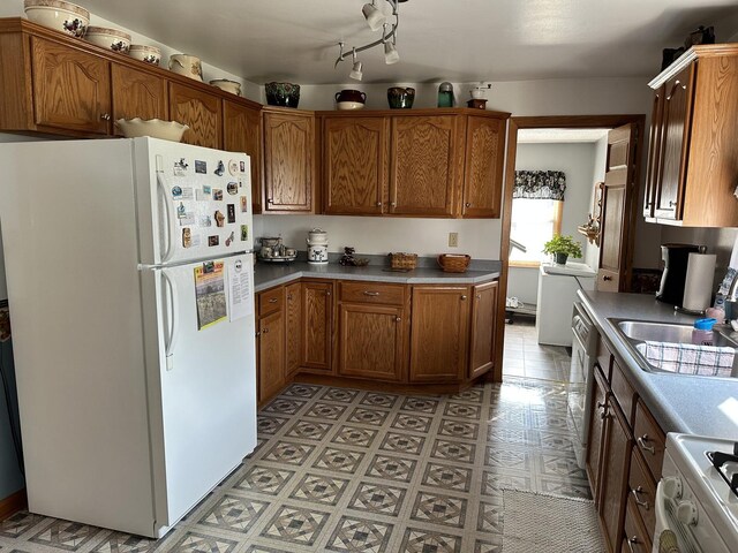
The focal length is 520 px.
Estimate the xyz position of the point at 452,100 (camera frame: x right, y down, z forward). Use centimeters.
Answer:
(61, -128, 380)

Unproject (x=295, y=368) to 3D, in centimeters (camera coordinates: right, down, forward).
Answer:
(-54, 68, 389)

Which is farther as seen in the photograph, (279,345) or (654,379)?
(279,345)

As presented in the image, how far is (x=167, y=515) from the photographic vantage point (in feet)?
6.96

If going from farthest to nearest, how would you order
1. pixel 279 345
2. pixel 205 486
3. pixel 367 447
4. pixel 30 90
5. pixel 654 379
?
pixel 279 345 → pixel 367 447 → pixel 205 486 → pixel 30 90 → pixel 654 379

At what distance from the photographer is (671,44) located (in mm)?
2889

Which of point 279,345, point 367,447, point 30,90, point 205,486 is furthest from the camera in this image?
point 279,345

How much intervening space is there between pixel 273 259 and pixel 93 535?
2.32m

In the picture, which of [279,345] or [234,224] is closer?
[234,224]

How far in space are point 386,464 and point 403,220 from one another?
2.01m

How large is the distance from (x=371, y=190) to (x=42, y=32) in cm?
231

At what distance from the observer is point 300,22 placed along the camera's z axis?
2699 mm

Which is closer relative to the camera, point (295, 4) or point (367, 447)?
point (295, 4)

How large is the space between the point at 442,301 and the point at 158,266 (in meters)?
2.16

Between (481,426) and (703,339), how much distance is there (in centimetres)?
147

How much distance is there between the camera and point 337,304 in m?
3.81

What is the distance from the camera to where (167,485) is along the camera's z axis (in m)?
2.11

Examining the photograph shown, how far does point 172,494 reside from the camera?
2141mm

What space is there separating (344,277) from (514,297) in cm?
355

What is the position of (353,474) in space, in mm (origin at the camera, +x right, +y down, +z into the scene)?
(-80, 1018, 2689)

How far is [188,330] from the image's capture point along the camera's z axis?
2.19 m

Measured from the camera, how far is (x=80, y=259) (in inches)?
80.2

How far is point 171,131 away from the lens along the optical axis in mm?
2338
